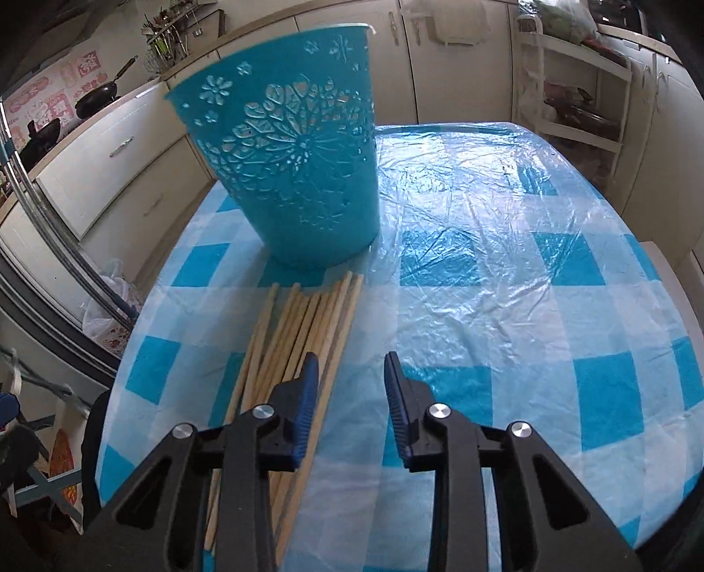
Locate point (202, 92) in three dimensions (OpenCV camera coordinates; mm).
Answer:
(-71, -97, 87)

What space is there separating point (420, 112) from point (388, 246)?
0.921m

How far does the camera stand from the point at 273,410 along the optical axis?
7.8 centimetres

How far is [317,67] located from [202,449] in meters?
0.158

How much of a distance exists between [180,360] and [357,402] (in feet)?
0.471

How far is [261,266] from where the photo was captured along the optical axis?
22.1 cm

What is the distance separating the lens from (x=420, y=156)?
27.7cm

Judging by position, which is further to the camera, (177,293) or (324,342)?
(177,293)

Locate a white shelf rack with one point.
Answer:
[572, 88]

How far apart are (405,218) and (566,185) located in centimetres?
19.6

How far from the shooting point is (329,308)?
178 mm

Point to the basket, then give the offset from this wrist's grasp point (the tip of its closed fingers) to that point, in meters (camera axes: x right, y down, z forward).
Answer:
[291,150], offset (-0.032, -0.111, -0.006)

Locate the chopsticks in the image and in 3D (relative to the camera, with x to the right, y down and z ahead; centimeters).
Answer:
(304,335), at (-3.0, 2.6, 17.0)

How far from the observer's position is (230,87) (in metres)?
0.087

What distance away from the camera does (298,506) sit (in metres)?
0.106

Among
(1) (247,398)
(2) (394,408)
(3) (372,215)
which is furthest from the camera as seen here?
(3) (372,215)

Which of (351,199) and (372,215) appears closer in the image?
(351,199)

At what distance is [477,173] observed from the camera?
24.2 cm

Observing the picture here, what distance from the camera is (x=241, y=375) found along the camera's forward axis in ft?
0.527

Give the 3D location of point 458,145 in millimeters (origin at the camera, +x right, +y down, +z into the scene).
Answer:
(133, -186, 281)
